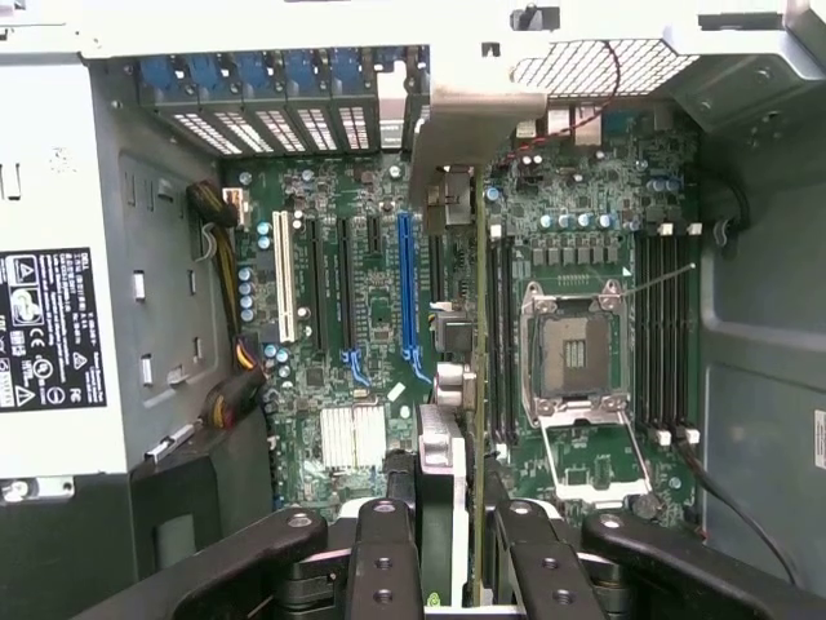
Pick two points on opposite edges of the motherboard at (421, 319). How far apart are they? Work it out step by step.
Actual span ≈ 31.9 cm
Opposite edges: (243, 321), (697, 317)
Span in pixels = √((697 − 243)² + (321 − 317)²) = 454 px
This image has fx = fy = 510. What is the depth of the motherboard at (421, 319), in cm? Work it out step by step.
Depth = focal length × actual span ÷ span in pixels = 510 × 31.9 ÷ 454 = 35.8 cm
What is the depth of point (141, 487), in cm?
21.2
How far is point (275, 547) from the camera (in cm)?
9.0
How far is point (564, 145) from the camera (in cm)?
33.9
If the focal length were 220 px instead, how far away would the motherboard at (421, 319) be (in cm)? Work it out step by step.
Depth = focal length × actual span ÷ span in pixels = 220 × 31.9 ÷ 454 = 15.5 cm
